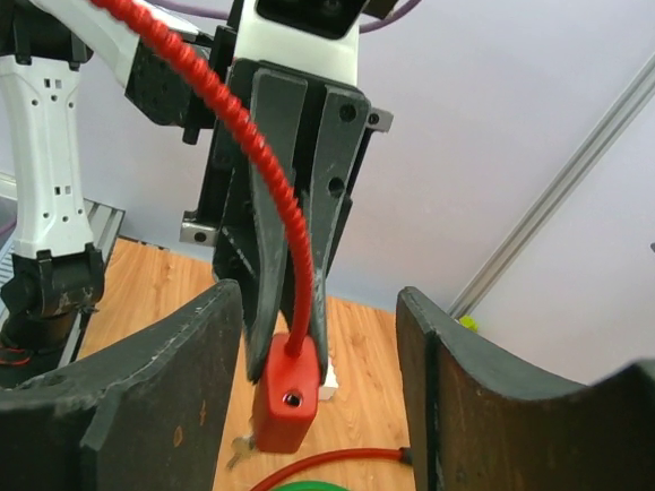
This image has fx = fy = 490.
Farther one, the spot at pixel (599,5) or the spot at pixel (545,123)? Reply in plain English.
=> Between the spot at pixel (599,5) and the spot at pixel (545,123), the object deeper in the scene is the spot at pixel (545,123).
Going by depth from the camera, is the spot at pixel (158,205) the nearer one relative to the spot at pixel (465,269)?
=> yes
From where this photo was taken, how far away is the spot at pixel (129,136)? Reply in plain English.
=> The depth at the spot at pixel (129,136) is 76.7 centimeters.
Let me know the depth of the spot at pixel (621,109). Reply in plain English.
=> From the viewpoint of this photo, the spot at pixel (621,109) is 83.7 centimeters away.
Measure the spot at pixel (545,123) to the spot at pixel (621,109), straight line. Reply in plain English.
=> Going straight from the spot at pixel (545,123) to the spot at pixel (621,109) covers 13.4 centimeters.
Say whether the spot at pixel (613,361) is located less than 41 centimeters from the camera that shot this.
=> no
